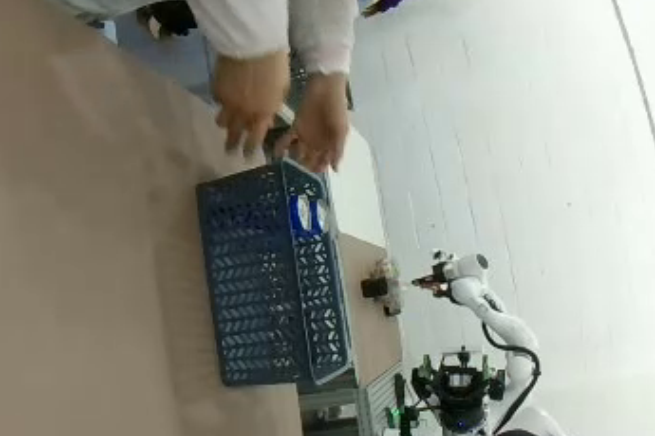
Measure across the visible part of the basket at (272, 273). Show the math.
Real size ≈ 27.2 cm
Edges: (258, 169), (289, 381)
Apparent size = √((289 − 258)² + (381 − 169)²) = 214 px
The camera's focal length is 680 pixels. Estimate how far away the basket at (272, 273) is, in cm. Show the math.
Distance = focal length × real size ÷ apparent size = 680 × 27.2 ÷ 214 = 86.4 cm
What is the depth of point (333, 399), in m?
2.925
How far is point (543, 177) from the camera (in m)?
4.357
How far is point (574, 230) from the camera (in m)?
4.266
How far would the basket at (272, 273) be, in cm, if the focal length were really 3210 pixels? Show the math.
Distance = focal length × real size ÷ apparent size = 3210 × 27.2 ÷ 214 = 408.0 cm
